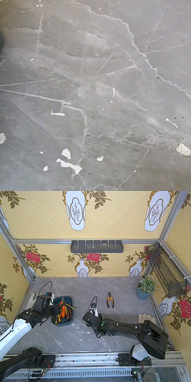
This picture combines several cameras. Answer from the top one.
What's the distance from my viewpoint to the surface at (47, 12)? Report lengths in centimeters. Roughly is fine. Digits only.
30
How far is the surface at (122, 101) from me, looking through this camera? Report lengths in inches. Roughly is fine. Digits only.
9
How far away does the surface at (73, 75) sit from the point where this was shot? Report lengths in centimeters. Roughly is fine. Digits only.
25
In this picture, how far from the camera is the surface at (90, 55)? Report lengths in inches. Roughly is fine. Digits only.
10
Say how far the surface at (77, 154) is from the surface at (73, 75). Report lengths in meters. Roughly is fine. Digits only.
0.08
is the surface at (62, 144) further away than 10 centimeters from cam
yes
